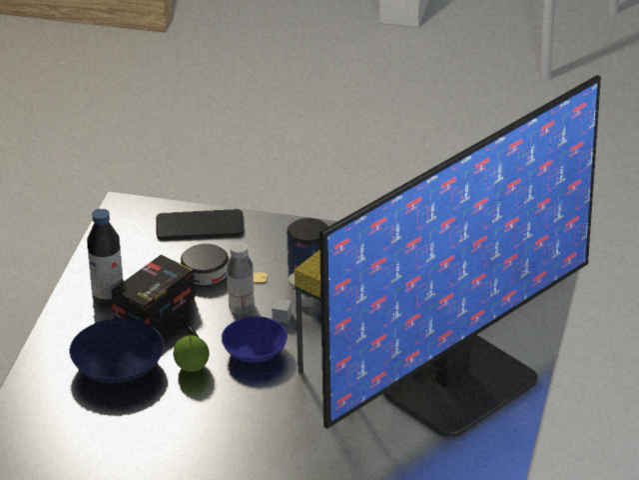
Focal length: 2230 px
[request] Could you estimate how far the phone located at (x=199, y=224) is from the camera?
[A] 4.0 m
[B] 2.2 m
[reply] [A] 4.0 m
[request] Distance of the block located at (x=282, y=310) from camera < 9 m?
[A] No
[B] Yes
[reply] [B] Yes
[request] What's the camera's distance to the bowl located at (x=254, y=339)?
[A] 3.8 m
[B] 2.6 m
[reply] [A] 3.8 m
